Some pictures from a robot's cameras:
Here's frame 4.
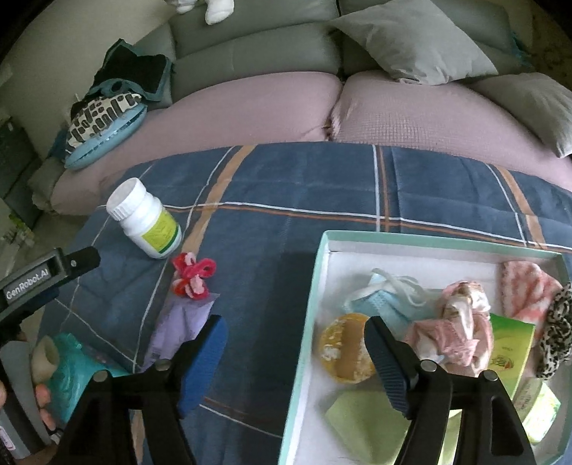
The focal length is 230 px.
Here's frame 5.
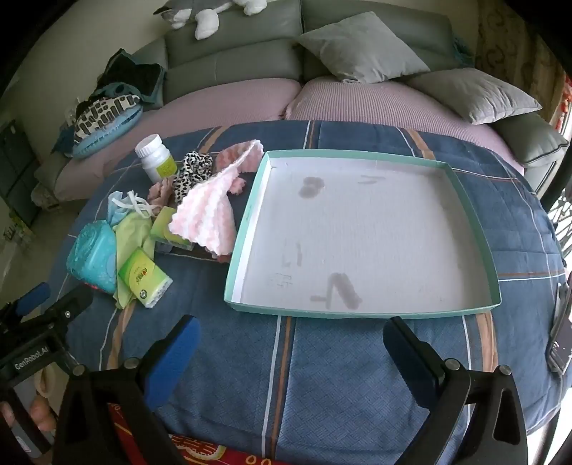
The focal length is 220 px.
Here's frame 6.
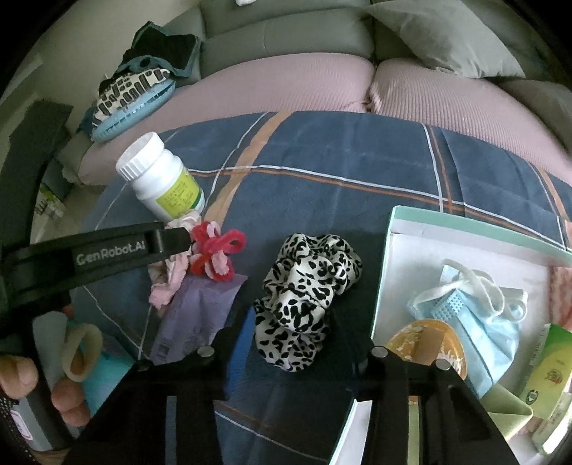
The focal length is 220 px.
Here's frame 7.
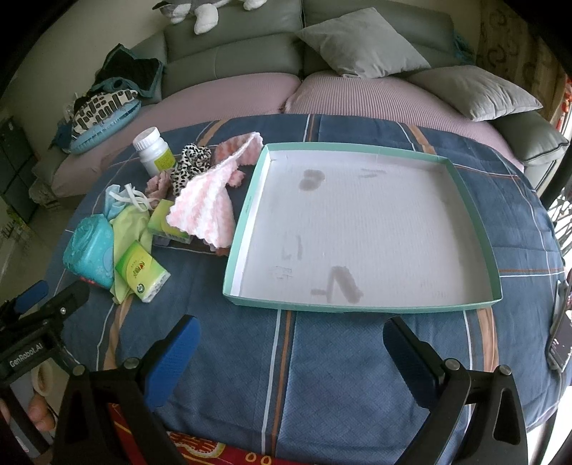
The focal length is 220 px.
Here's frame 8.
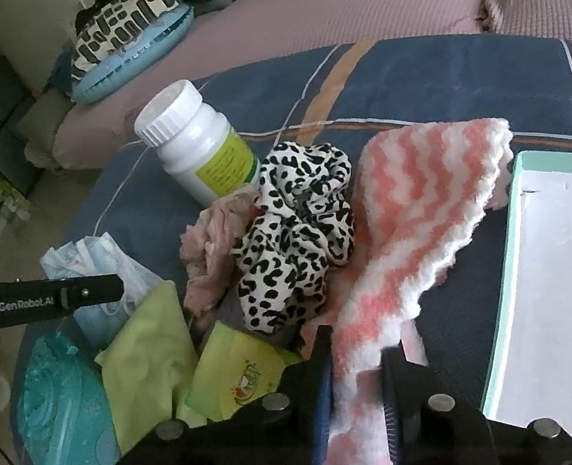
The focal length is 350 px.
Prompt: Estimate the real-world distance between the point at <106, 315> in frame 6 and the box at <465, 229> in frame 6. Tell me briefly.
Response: Approximately 14.0 inches.

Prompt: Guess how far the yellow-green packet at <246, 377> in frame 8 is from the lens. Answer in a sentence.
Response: I'd estimate 5.8 inches.

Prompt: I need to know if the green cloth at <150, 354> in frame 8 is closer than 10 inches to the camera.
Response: yes

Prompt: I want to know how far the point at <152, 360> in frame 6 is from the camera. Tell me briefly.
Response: Looks like 5.3 inches.

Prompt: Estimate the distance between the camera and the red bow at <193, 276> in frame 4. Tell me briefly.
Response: Somewhere near 8.2 inches.

